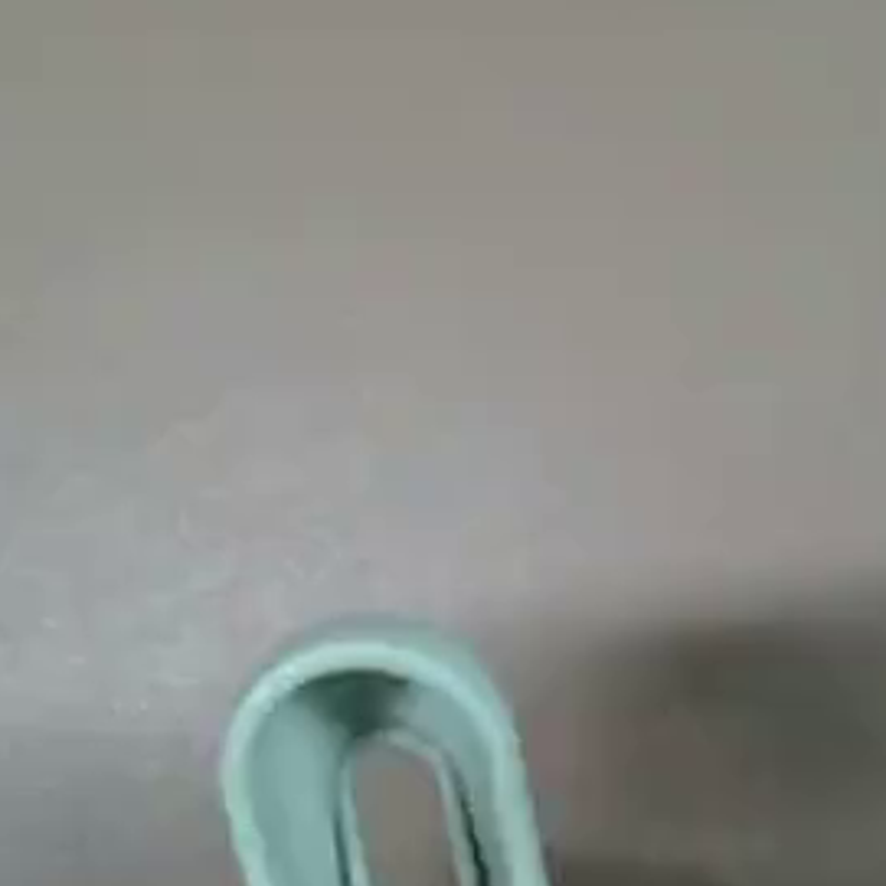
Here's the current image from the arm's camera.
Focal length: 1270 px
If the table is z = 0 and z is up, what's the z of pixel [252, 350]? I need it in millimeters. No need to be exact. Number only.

0

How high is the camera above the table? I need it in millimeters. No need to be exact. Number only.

224

